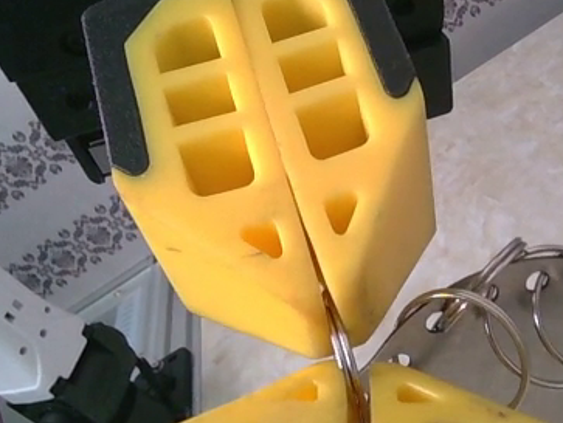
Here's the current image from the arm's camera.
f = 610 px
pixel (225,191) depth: 10.5 cm.
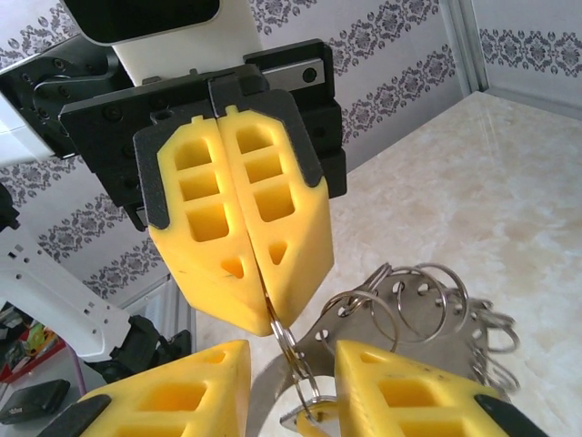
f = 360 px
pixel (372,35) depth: 68.1 cm.
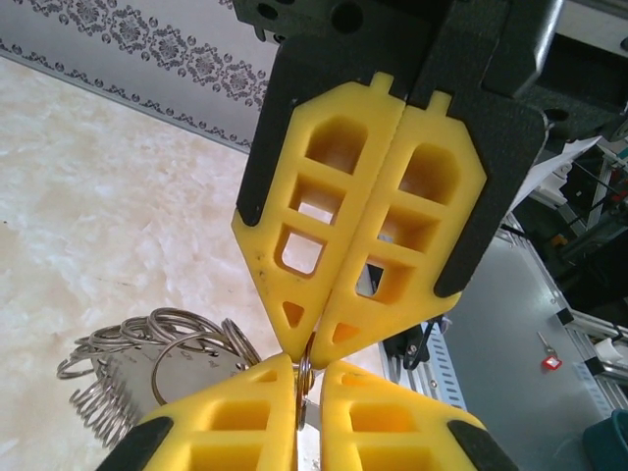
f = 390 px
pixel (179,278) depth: 43.3 cm.
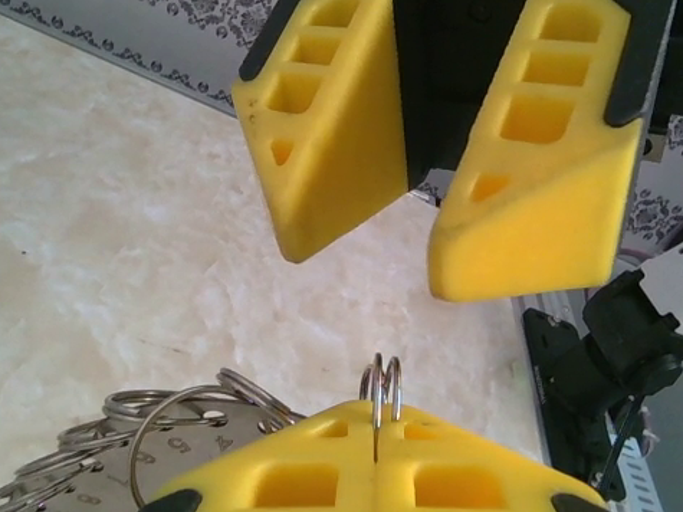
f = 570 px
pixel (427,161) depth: 16.8 cm.
